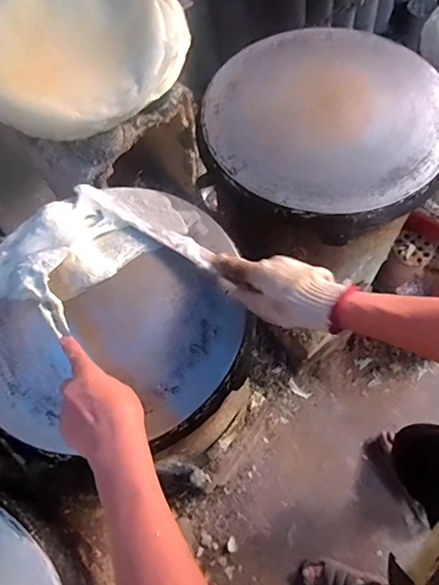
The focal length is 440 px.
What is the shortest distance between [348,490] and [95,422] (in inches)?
39.60

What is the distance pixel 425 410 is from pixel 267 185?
93.9 cm

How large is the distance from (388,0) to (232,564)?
1.826 meters

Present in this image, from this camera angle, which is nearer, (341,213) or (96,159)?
(341,213)

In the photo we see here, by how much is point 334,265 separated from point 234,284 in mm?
251

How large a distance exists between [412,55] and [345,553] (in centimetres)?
113.2

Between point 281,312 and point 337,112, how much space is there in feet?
1.151

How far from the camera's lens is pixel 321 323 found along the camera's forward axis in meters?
0.466

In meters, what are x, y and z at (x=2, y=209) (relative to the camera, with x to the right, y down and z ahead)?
(-0.775, -0.298, 1.561)

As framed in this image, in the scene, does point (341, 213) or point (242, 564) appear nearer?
point (341, 213)

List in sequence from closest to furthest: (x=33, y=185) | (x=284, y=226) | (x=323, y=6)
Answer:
(x=284, y=226), (x=323, y=6), (x=33, y=185)

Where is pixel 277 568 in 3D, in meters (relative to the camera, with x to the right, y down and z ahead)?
(0.148, 0.702, 1.158)

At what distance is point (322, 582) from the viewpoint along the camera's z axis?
1.114 metres

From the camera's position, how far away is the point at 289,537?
46.47 inches

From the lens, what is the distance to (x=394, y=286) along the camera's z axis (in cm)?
120.7

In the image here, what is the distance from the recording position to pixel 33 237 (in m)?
0.610

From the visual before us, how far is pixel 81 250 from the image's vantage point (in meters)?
0.591

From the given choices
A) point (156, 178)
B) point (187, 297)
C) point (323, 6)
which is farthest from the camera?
point (323, 6)

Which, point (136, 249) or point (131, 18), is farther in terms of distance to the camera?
point (131, 18)

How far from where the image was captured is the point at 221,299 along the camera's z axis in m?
0.575

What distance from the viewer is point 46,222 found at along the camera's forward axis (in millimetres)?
610

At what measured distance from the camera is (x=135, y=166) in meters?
1.135

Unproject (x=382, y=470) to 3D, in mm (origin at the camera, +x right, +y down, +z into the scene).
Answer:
(433, 471, 1207)
